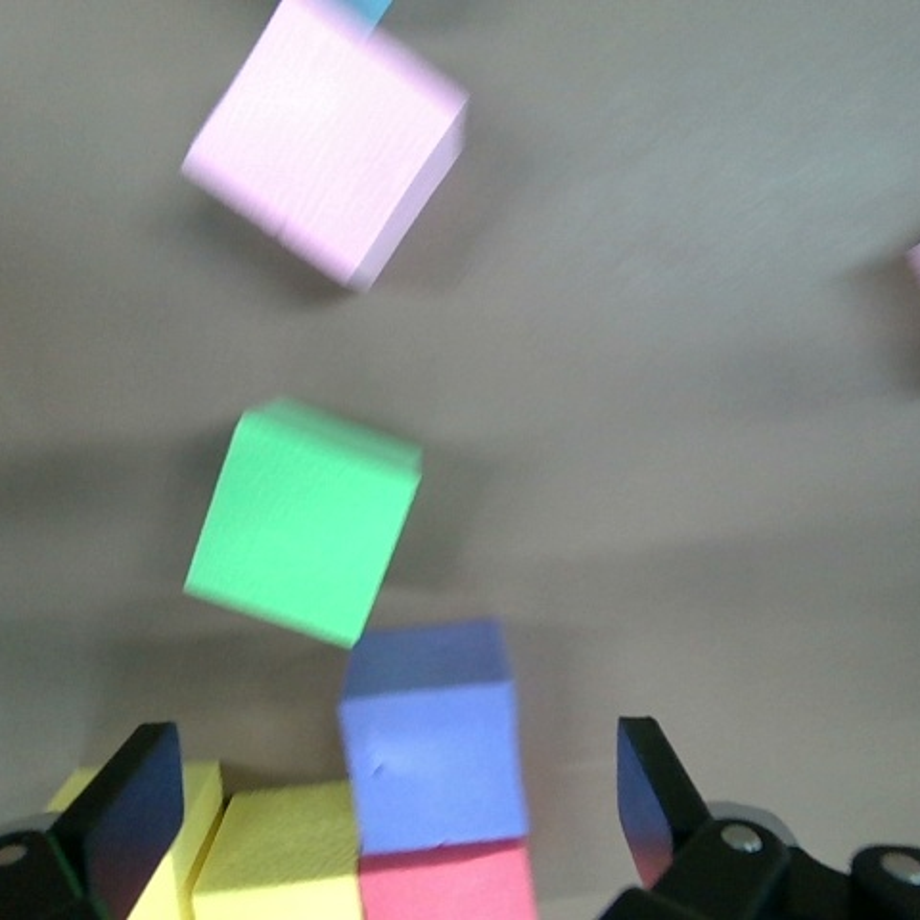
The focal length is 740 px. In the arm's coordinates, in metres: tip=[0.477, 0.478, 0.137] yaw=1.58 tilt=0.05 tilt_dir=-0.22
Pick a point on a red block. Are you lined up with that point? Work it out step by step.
Red block: pixel (445, 886)
Spot straight below the gripper: (422, 554)
Error right in the picture ≈ 0.008 m
Error up in the picture ≈ -0.106 m
Picture right, in the arm's axes = (cos(yaw), sin(yaw)) = (cos(1.58), sin(1.58)) = (-0.009, 1.000)
Picture up, in the arm's axes = (-sin(yaw), cos(yaw)) = (-1.000, -0.009)
Move = error right × picture right + error up × picture up = 0.008 × (-0.009, 1.000) + (-0.106) × (-1.000, -0.009) = (0.106, 0.009) m
Goal = tip + move = (0.477, 0.478) + (0.106, 0.009) = (0.583, 0.487) m
Distance to move = √(0.106² + 0.009²) = 0.106 m
Lined up (within 0.02 m)? 0.106 ≥ 0.02, so no
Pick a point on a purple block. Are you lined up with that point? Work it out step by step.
Purple block: pixel (428, 740)
Spot straight below the gripper: (422, 554)
Error right in the picture ≈ 0.003 m
Error up in the picture ≈ -0.050 m
Picture right, in the arm's axes = (cos(yaw), sin(yaw)) = (cos(1.58), sin(1.58)) = (-0.009, 1.000)
Picture up, in the arm's axes = (-sin(yaw), cos(yaw)) = (-1.000, -0.009)
Move = error right × picture right + error up × picture up = 0.003 × (-0.009, 1.000) + (-0.050) × (-1.000, -0.009) = (0.050, 0.003) m
Goal = tip + move = (0.477, 0.478) + (0.050, 0.003) = (0.527, 0.481) m
Distance to move = √(0.050² + 0.003²) = 0.050 m
Lined up (within 0.02 m)? 0.050 ≥ 0.02, so no
